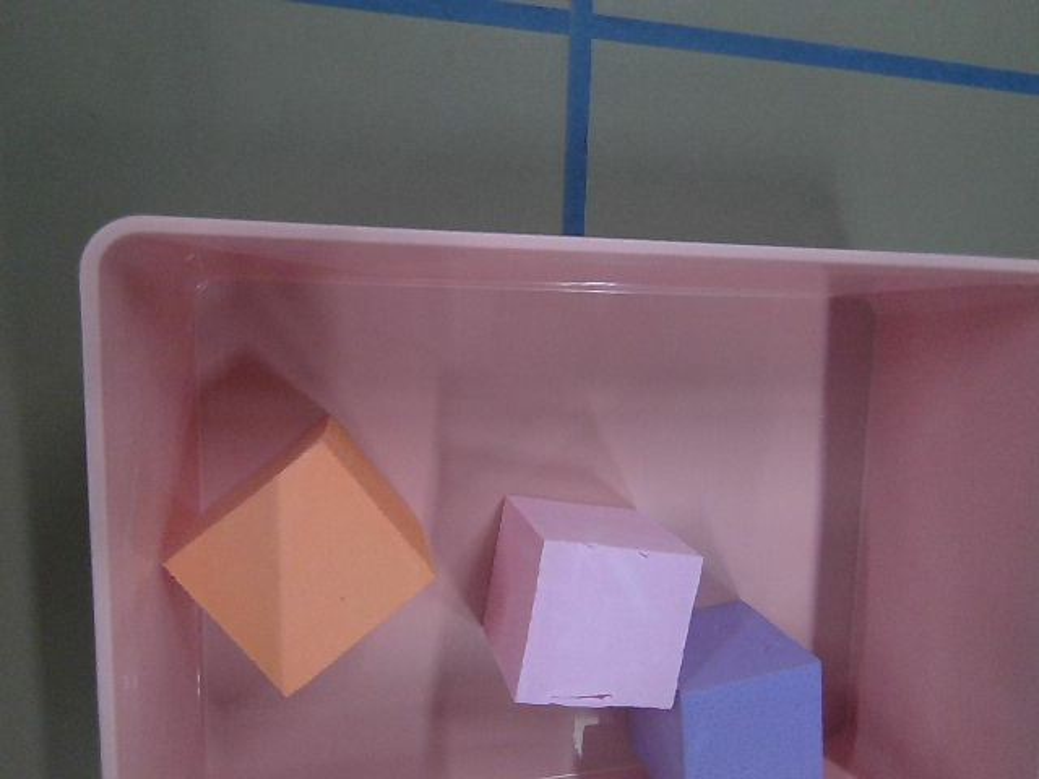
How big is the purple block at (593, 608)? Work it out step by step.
Physical size ≈ 8.2 cm
Edge pixels: (489, 591), (687, 624)
Size in the image = √((687 - 489)² + (624 - 591)²) = 201 px
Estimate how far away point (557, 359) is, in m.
0.323
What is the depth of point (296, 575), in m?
0.248
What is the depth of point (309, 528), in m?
0.247
